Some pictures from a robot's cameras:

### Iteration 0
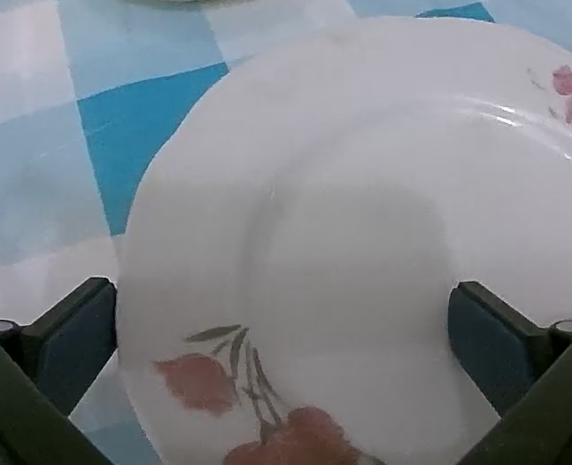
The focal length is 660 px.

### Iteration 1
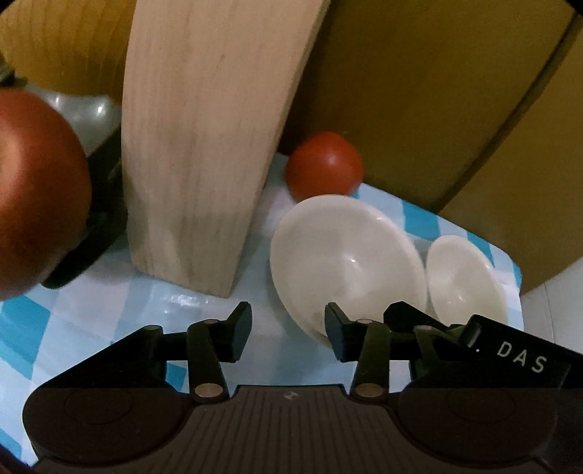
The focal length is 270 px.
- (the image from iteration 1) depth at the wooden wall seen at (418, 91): 19.2 cm
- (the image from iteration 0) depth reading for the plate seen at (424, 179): 17.4 cm
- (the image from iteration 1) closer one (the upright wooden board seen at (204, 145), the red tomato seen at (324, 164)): the upright wooden board
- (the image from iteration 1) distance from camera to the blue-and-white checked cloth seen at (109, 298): 15.3 cm
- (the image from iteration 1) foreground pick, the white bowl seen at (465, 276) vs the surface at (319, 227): the surface at (319, 227)
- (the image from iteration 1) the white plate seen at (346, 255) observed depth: 20.4 cm
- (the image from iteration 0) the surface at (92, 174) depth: 20.6 cm
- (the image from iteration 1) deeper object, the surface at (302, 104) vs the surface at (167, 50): the surface at (302, 104)
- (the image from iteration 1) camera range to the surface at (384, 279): 19.7 cm
